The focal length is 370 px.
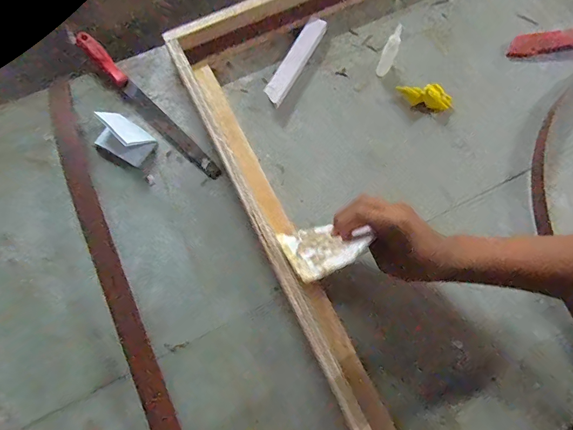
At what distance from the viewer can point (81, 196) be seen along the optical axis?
0.453 meters

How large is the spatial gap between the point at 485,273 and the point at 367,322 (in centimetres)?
14.5

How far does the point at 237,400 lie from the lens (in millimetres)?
430

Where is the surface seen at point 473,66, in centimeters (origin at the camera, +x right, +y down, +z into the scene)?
(29.5, -23.4, 58.3)

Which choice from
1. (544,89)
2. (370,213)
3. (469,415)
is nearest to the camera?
(370,213)

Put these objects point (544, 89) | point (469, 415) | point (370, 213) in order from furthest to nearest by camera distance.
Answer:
point (544, 89), point (469, 415), point (370, 213)

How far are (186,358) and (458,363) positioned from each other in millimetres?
327

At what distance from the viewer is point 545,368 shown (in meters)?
0.446

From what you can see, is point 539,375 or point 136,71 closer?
point 539,375

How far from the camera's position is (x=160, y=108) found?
54.7 cm

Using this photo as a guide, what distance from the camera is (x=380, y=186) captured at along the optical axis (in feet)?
1.726

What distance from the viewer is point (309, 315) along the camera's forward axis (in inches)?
16.46

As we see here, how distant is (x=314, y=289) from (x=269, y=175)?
174 millimetres

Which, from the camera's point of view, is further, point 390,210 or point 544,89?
point 544,89

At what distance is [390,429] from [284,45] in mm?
539

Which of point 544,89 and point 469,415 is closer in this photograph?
point 469,415

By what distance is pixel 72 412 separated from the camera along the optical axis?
1.402 feet

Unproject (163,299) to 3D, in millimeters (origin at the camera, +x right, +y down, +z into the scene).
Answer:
(-152, 104, 459)

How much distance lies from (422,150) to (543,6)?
371 millimetres

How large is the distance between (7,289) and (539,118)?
30.63 inches

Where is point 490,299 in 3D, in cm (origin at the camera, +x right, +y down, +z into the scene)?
(25.4, 10.4, 46.1)

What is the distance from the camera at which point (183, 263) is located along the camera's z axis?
19.06 inches

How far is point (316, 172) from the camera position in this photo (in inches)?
20.92
